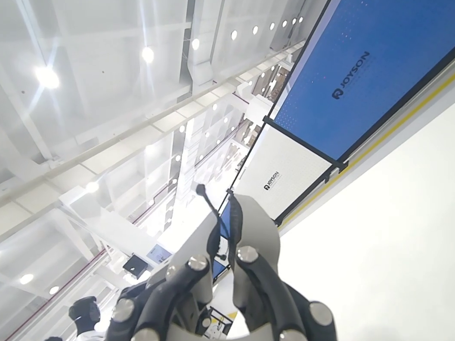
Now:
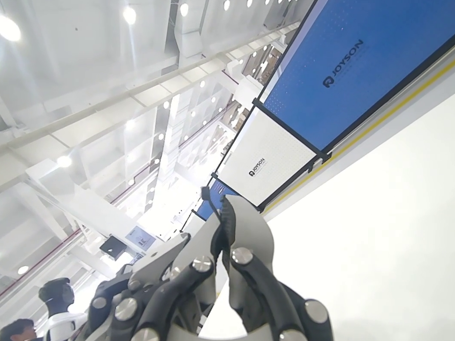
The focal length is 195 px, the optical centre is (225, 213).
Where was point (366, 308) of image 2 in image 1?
[384, 317]
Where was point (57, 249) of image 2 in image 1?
[84, 269]
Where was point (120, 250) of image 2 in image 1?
[142, 269]
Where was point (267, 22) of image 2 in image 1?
[274, 44]
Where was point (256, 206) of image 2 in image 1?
[273, 219]
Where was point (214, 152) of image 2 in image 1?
[229, 169]
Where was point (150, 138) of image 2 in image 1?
[167, 160]
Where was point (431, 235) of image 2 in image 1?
[444, 240]
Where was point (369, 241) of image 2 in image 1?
[384, 249]
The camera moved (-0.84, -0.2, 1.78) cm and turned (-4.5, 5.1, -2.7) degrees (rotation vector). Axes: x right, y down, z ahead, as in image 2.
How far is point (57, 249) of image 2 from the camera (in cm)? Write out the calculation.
Match in image 1: (84, 269)
Lens distortion: too large to triangulate
Depth by eye ≈ 734.6 cm
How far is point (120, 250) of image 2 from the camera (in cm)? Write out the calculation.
Match in image 1: (142, 269)
Lens distortion: small
With the camera's turn undone = (142, 269) rotated by (4.5, -5.1, 2.7) degrees = (120, 250)
Parallax in x = 120 − 120 = 0 px, too small to triangulate
Depth by eye ≈ 557.1 cm
